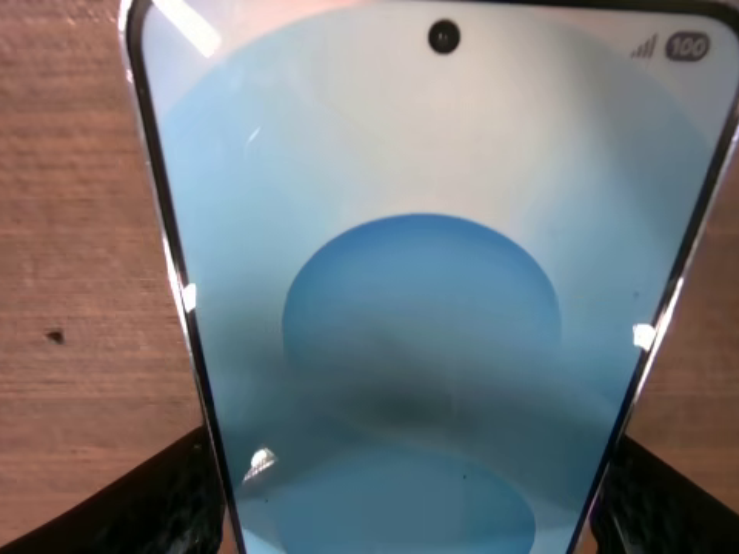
Would you say the surface at (377, 493) lies more than 2 inches from where the camera is?
yep
Would you say the surface at (83, 93) lies more than 2 inches from where the camera is?
yep
Would you say the surface at (450, 356) lies more than 1 inch from where the camera is?
yep
Would you say the surface at (103, 160) lies more than 6 inches from where the camera is?
nope
Would you say the surface at (567, 408) lies more than 7 inches from where the camera is?
nope
Would you say the surface at (327, 480) lies more than 1.9 inches from where the camera is?
yep
